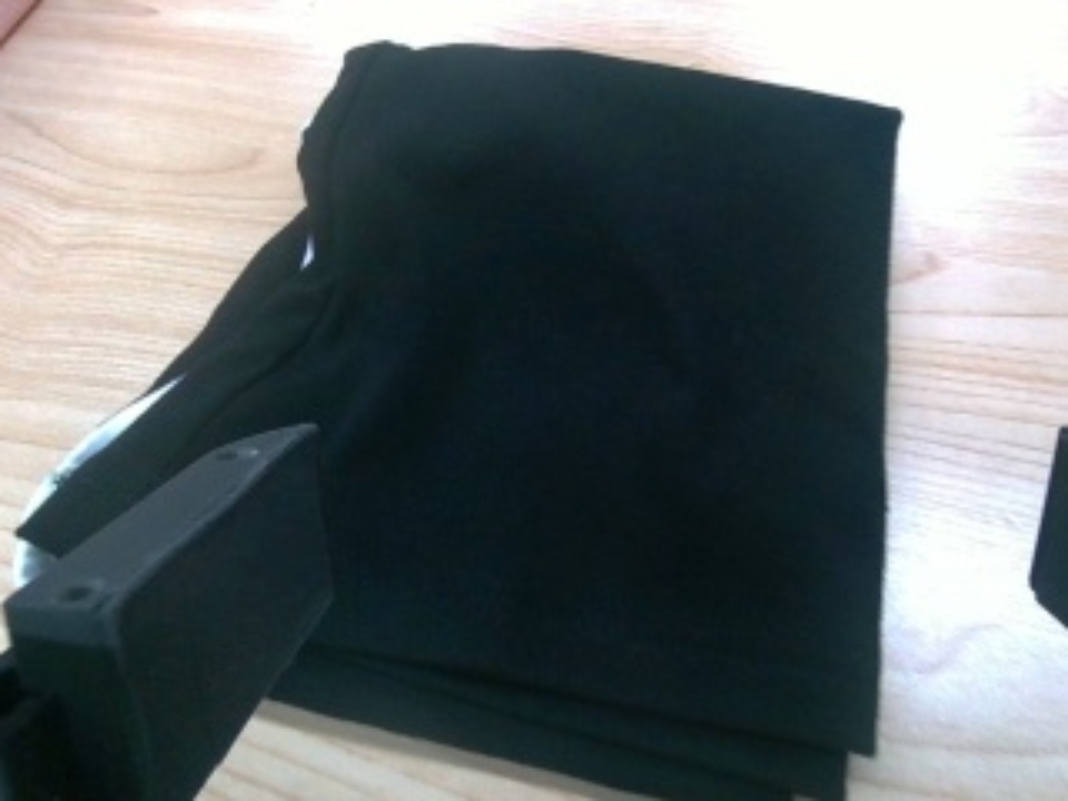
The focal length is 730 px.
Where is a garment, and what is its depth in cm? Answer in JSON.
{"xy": [615, 382], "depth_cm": 16.3}
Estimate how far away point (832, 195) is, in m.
0.186
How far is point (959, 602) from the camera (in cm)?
15.9
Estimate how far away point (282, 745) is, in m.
0.155
